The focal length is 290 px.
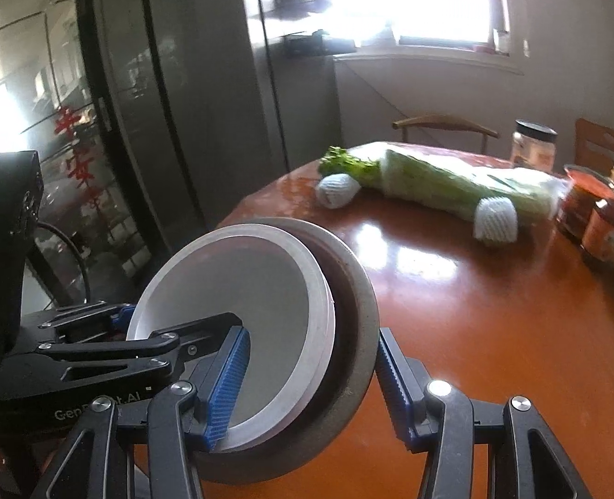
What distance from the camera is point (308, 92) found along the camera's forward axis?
1.035 metres

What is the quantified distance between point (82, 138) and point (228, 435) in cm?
165.7

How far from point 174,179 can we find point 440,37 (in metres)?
1.458

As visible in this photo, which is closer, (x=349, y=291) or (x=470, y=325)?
(x=349, y=291)

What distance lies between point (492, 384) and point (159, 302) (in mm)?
267

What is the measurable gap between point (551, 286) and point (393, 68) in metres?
1.246

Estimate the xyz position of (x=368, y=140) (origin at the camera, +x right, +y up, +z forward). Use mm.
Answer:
(317, 563, 1376)

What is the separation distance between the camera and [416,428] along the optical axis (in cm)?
6.3

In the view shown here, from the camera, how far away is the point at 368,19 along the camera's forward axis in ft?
3.409

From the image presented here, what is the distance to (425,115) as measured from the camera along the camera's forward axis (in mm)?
1127

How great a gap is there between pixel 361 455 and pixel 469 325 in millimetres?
165

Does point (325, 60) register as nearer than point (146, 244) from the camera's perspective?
Yes

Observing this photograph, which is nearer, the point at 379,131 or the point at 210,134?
the point at 210,134

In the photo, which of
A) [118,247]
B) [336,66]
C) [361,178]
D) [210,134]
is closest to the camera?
[361,178]

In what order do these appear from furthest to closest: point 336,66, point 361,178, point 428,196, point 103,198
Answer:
point 103,198
point 336,66
point 361,178
point 428,196

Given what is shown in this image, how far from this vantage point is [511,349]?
214 millimetres

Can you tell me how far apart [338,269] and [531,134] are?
0.543 meters

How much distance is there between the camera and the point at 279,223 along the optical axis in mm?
149

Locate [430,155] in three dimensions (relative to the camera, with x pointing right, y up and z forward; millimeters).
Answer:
(300, 232, 627)

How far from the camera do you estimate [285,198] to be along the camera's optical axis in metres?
0.512

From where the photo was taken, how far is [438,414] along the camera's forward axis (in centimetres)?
6.6

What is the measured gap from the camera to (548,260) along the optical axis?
0.963 feet

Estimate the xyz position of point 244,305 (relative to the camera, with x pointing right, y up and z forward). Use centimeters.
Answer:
(-3.5, -3.1, 15.3)
